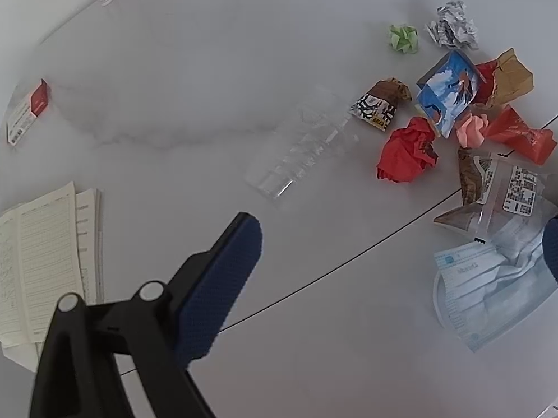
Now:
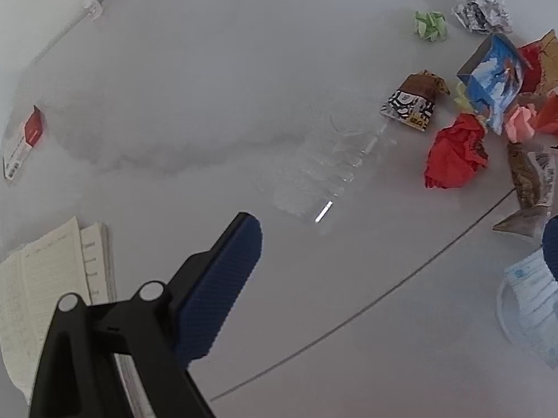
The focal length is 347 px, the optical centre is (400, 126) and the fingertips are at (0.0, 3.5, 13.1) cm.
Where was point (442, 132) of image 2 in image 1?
[397, 132]
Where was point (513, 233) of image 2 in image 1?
[450, 225]
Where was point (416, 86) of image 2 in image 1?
[382, 91]
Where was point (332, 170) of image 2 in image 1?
[299, 156]
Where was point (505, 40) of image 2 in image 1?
[463, 55]
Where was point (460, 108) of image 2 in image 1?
[416, 112]
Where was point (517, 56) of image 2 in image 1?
[474, 70]
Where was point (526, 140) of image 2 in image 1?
[476, 146]
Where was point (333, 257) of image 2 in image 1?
[291, 230]
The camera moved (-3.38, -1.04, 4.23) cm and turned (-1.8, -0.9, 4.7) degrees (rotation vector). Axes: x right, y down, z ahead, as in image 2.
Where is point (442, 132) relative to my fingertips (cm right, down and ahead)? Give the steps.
Same point in image 1: (397, 132)
Lens distortion: small
Without the rotation = (397, 132) rotated by (1.8, 0.9, -4.7) degrees = (402, 121)
Parallax in x = 402 - 442 = -40 px
Pixels from centre = 402 - 400 = 2 px
Depth = (focal length · move right - pixels from centre · move ahead) / parallax = (347 · (-3.38) - 2 · 4.23) / (-40) = (-1172.86 - 8.46) / (-40) = -1181.32 / (-40) = 29.5 cm
Right of the camera = (x - centre x) · depth / focal length = (442 - 400) · 29.5 / 347 = 3.6 cm
Down from the camera = (y - centre y) · depth / focal length = (132 - 126) · 29.5 / 347 = 0.5 cm
Offset = (right, down, depth) - fingertips = (3.6, 0.5, 29.5) - (0.0, 3.5, 13.1) = (3.6, -3.0, 16.4) cm
Between the fingers? no
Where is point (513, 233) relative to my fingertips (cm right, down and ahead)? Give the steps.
Same point in image 1: (450, 225)
Lens distortion: too large to triangulate
Depth by eye ≈ 27.9 cm
Right of the camera ≈ 9.7 cm
Down from the camera ≈ 9.2 cm
Offset = (right, down, depth) - fingertips = (9.7, 9.2, 27.9) - (0.0, 3.5, 13.1) = (9.7, 5.7, 14.8) cm
Between the fingers? no
